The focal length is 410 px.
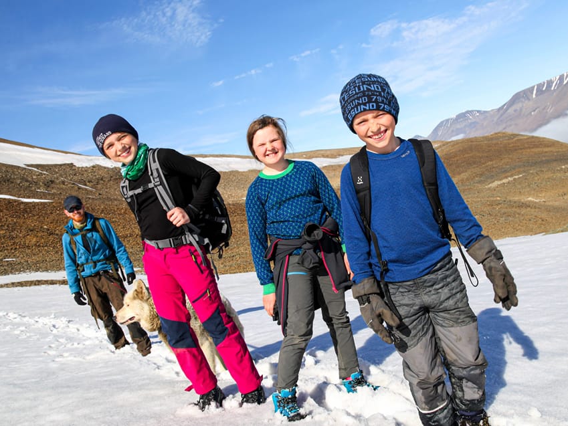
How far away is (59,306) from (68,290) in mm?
3917

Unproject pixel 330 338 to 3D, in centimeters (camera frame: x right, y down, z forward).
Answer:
(59, 159, 511)

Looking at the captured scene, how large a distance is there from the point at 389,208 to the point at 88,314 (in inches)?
335

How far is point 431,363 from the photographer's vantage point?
8.19 feet

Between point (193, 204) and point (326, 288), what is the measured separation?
124 cm

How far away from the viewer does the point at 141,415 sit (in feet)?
11.2

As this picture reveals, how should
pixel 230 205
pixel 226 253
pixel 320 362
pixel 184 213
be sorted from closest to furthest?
pixel 184 213 < pixel 320 362 < pixel 226 253 < pixel 230 205

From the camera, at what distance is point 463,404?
2.48 metres

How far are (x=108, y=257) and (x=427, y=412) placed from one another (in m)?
4.85

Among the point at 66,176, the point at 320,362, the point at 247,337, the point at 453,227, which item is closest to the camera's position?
the point at 453,227

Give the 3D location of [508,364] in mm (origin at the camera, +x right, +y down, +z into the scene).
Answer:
(1890, 1281, 3308)

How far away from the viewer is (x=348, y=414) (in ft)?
9.67

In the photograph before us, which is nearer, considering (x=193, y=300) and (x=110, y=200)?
(x=193, y=300)

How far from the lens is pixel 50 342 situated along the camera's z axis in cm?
665

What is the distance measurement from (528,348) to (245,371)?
2532 millimetres

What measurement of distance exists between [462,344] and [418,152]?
1212 mm

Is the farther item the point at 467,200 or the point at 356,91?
the point at 467,200

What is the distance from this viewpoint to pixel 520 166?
40817 millimetres

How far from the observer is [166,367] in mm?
4824

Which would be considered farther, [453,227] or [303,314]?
[303,314]

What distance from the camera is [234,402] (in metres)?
3.37

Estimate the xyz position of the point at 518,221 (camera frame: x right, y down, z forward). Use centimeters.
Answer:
(1260, 43, 2108)

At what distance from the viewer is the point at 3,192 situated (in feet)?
111
